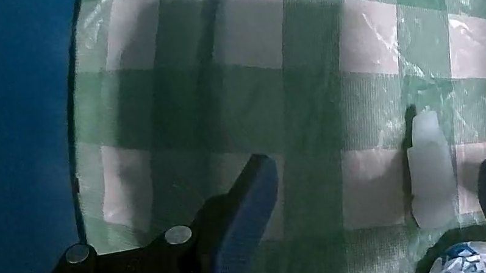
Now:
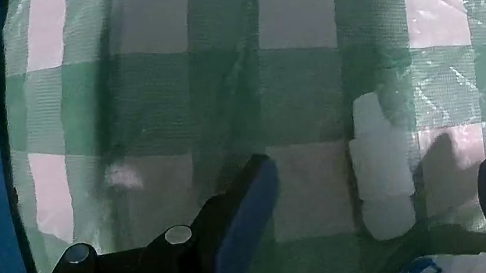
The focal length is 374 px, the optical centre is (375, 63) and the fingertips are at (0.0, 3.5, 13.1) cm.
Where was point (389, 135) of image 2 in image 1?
[440, 146]
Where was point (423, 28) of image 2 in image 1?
[462, 64]
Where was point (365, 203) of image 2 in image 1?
[415, 200]
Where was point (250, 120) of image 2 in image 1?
[331, 129]
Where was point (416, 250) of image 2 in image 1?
[453, 239]
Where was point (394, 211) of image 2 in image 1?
[438, 206]
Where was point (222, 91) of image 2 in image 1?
[309, 103]
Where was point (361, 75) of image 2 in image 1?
[415, 97]
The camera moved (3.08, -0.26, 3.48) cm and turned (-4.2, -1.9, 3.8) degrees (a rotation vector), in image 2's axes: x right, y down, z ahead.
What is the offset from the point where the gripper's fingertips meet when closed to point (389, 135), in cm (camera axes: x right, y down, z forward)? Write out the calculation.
In image 1: (440, 146)
Lens distortion: small
Without the rotation = (440, 146) rotated by (4.2, 1.9, -3.8) degrees = (456, 113)
Disparity in x = 456 - 389 = 67 px
Pixels from centre = 456 - 375 = 81 px
Depth = (focal length · move right - pixels from centre · move ahead) / disparity = (374 · 3.08 - 81 · 3.48) / 67 = (1151.92 - 281.88) / 67 = 870.04 / 67 = 13.0 cm
Right of the camera = (x - centre x) · depth / focal length = (389 - 375) · 13.0 / 374 = 0.5 cm
Down from the camera = (y - centre y) · depth / focal length = (135 - 63) · 13.0 / 374 = 2.5 cm
From the fingertips = (right, down, depth) - fingertips = (0.5, 2.5, 13.0) - (0.0, 3.5, 13.1) = (0.5, -1.0, -0.1) cm
Between the fingers? yes
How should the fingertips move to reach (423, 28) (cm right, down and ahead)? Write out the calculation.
In image 1: (462, 64)
Lens distortion: small
Without the rotation = (462, 64) rotated by (4.2, 1.9, -3.8) degrees = (474, 30)
Disparity in x = 474 - 423 = 51 px
Pixels from centre = 474 - 375 = 99 px
Depth = (focal length · move right - pixels from centre · move ahead) / disparity = (374 · 3.08 - 99 · 3.48) / 51 = (1151.92 - 344.52) / 51 = 807.4 / 51 = 15.8 cm
Right of the camera = (x - centre x) · depth / focal length = (423 - 375) · 15.8 / 374 = 2.0 cm
Down from the camera = (y - centre y) · depth / focal length = (28 - 63) · 15.8 / 374 = -1.5 cm
From the fingertips = (right, down, depth) - fingertips = (2.0, -1.5, 15.8) - (0.0, 3.5, 13.1) = (2.0, -5.0, 2.7) cm
Between the fingers? no
